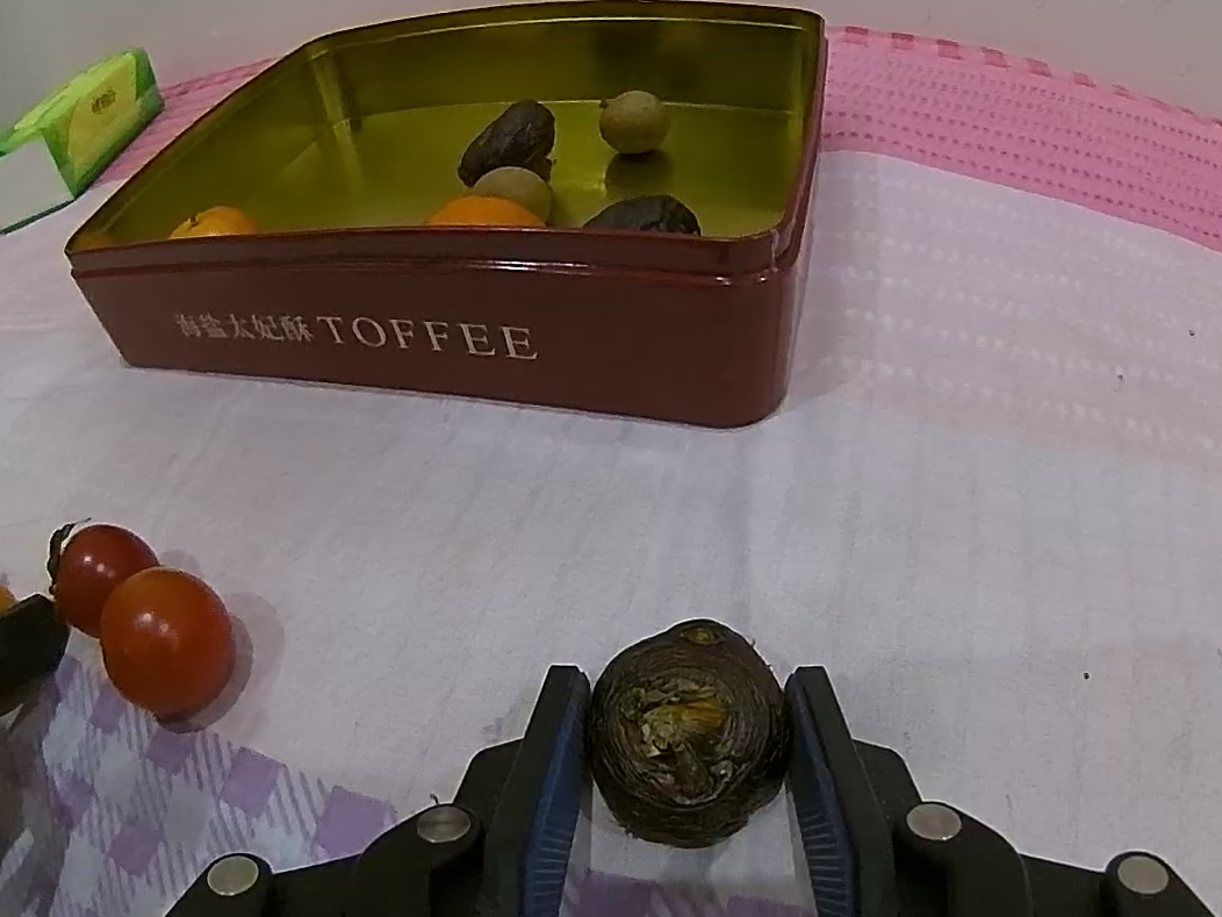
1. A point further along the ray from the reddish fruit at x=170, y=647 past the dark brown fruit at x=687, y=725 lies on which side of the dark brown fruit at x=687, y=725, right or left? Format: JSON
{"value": "right"}
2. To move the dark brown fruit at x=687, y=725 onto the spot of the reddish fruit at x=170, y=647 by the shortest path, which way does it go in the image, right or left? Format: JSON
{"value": "left"}
